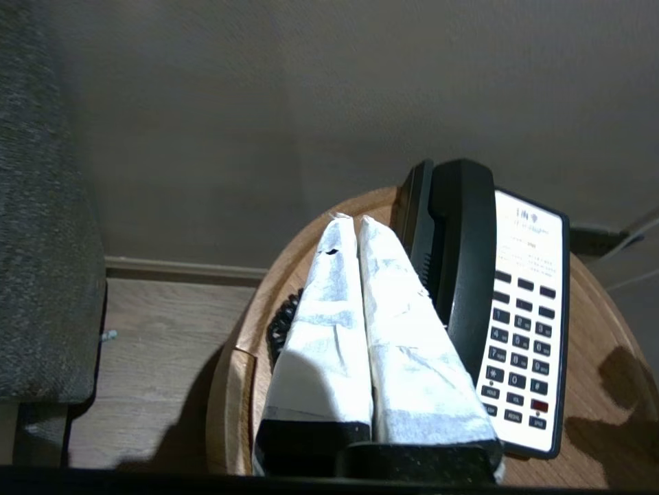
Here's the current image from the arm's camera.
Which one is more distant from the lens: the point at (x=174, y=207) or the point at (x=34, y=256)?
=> The point at (x=174, y=207).
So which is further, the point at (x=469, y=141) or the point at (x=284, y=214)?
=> The point at (x=284, y=214).
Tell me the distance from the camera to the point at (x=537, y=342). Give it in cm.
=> 35.7cm.
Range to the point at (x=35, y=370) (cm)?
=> 37.0cm.
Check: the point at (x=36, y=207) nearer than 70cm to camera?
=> Yes.
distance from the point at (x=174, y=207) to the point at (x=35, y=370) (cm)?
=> 29.9cm.
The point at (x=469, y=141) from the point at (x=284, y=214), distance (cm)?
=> 28.0cm.
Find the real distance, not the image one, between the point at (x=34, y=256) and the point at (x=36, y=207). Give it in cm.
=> 3.9cm.
